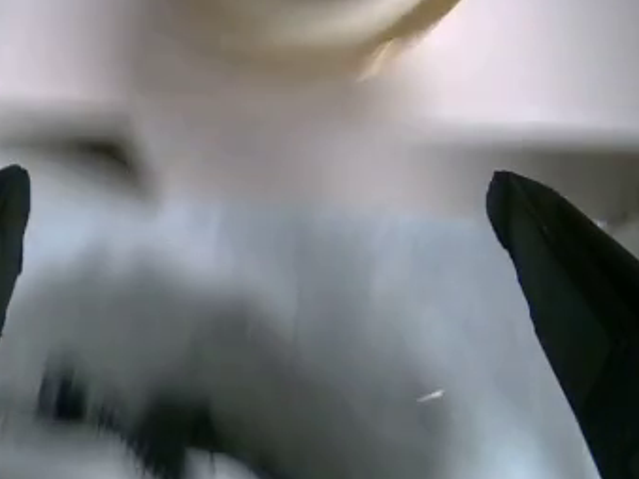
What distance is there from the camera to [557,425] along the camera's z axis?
0.63m

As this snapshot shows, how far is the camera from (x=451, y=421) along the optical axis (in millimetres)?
644

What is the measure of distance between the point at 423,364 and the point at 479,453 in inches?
3.82

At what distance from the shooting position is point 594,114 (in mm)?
253

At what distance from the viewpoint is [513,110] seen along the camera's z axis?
257 mm

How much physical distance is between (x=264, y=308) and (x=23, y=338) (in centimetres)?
31.3

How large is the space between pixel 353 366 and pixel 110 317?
0.28 meters

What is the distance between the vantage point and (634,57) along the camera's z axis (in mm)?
253

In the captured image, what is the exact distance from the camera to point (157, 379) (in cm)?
69.4

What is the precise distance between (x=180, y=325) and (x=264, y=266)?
12.0 cm

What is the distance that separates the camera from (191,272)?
0.69 m

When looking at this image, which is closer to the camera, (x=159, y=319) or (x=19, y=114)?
(x=19, y=114)

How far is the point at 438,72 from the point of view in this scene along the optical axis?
0.26 meters

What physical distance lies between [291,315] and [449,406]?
17.7cm

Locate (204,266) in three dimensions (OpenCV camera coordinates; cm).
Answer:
(-13.0, 3.1, 68.3)

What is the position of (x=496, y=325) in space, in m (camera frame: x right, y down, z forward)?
(0.165, 0.081, 0.631)

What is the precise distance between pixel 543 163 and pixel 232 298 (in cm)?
33.8

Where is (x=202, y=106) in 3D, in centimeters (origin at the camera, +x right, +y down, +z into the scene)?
(-5.4, -6.1, 27.8)

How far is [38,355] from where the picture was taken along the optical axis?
0.72 m

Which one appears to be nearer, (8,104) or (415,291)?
(8,104)
